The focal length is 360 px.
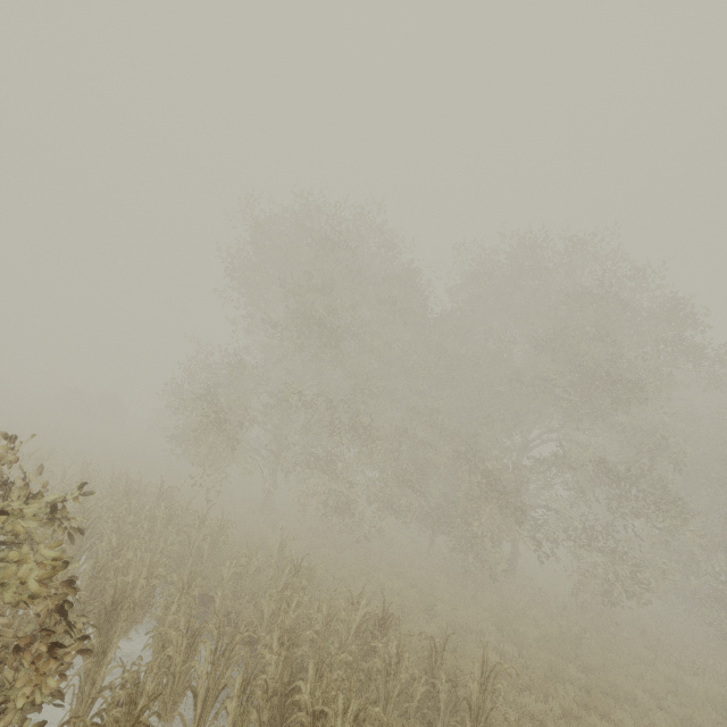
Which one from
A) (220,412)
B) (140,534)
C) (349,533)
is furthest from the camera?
(349,533)

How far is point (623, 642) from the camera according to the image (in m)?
13.7

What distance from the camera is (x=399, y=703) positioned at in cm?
678

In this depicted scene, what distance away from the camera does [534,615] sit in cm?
1401

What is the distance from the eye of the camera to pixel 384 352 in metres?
18.0

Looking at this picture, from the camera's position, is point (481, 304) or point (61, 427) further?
point (61, 427)

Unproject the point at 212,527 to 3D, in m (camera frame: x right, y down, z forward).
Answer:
(-4.51, 4.92, 10.89)

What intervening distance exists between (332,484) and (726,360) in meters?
16.6

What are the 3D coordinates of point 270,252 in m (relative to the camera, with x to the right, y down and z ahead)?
(-5.09, -6.09, 19.98)

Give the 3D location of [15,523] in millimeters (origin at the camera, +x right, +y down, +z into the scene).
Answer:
(-3783, 1734, 3949)

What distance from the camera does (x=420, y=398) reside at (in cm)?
1975

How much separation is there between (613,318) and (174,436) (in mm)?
23301

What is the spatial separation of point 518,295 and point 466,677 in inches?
721

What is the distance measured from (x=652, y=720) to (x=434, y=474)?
10.1m

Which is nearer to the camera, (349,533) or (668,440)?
(668,440)

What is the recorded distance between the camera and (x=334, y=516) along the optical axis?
16.7 metres

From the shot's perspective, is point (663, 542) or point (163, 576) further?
point (663, 542)

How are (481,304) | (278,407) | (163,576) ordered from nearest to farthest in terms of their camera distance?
(163,576) → (278,407) → (481,304)

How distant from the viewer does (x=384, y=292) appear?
60.2 feet

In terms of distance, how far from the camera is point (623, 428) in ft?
52.9

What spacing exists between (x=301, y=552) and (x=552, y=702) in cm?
981

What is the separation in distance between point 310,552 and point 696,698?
12.6 metres

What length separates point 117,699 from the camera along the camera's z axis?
4.55 metres
